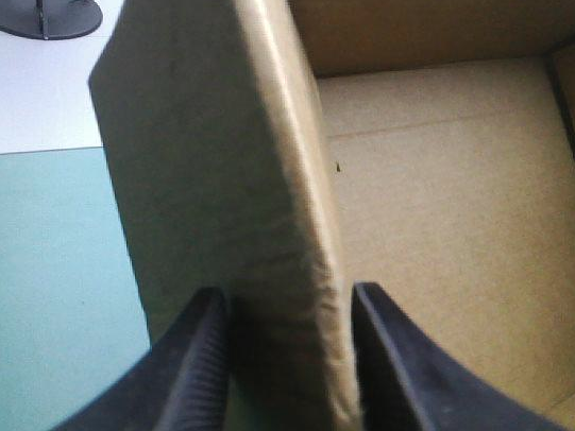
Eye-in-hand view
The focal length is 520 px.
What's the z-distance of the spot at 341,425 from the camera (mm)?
100

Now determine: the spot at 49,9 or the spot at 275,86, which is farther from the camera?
spot at 49,9

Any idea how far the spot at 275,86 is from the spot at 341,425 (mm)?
64

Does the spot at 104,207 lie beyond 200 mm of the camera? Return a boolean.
true

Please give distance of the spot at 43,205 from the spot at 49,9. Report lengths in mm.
2135

